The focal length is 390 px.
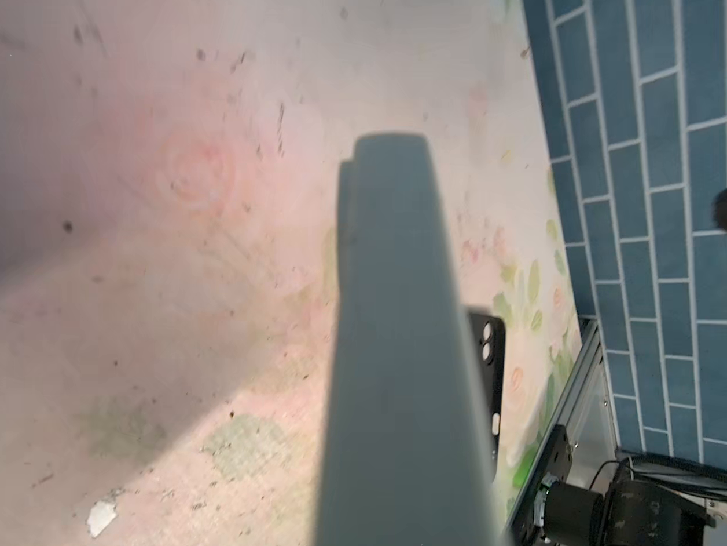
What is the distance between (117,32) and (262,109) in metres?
0.06

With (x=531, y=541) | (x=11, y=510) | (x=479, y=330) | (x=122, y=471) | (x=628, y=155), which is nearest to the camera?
(x=11, y=510)

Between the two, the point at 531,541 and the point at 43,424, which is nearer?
the point at 43,424

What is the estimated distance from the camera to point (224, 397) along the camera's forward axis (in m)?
0.19

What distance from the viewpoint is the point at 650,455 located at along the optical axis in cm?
67.3

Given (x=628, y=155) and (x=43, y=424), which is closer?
(x=43, y=424)

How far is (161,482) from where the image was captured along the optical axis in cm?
16.7

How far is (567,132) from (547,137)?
2.6cm

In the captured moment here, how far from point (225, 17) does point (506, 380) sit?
36.8 cm

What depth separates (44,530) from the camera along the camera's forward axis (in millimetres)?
140

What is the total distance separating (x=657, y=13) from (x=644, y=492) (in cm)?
47.3

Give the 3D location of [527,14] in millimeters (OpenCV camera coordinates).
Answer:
(209, -299, 513)

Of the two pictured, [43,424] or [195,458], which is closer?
[43,424]

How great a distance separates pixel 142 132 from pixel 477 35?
1.056 ft

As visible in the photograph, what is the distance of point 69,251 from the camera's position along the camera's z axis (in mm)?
153

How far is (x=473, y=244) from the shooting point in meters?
0.36

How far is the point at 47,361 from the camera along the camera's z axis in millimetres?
146

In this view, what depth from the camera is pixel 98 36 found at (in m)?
0.17

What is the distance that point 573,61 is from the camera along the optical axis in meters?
0.50

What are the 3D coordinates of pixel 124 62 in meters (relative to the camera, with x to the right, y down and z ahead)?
(-0.097, -0.079, 0.172)

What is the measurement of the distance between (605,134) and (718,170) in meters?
0.13

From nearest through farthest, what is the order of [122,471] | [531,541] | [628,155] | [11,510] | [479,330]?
1. [11,510]
2. [122,471]
3. [479,330]
4. [531,541]
5. [628,155]

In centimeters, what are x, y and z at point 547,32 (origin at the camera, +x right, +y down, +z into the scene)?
(23.4, -27.8, 50.9)
